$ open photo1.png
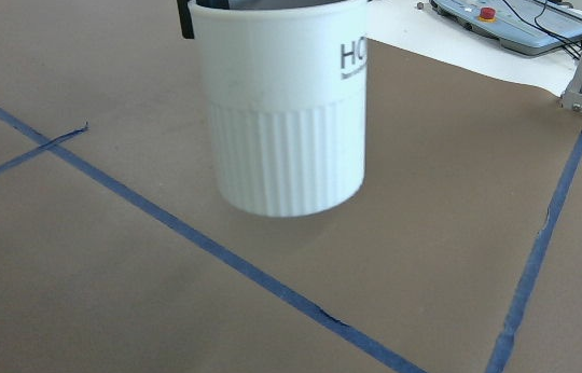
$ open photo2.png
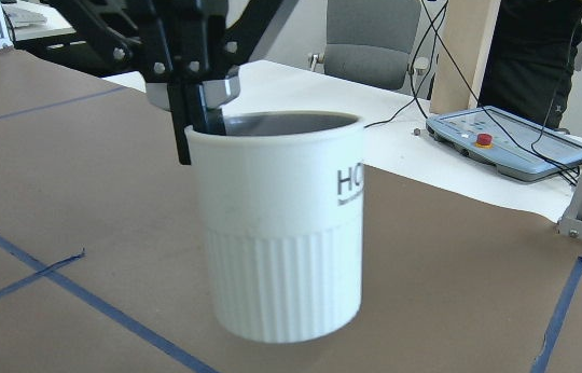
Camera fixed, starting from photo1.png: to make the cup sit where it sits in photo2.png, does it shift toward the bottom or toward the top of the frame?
toward the bottom

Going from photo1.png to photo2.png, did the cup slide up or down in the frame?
down

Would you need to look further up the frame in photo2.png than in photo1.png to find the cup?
no

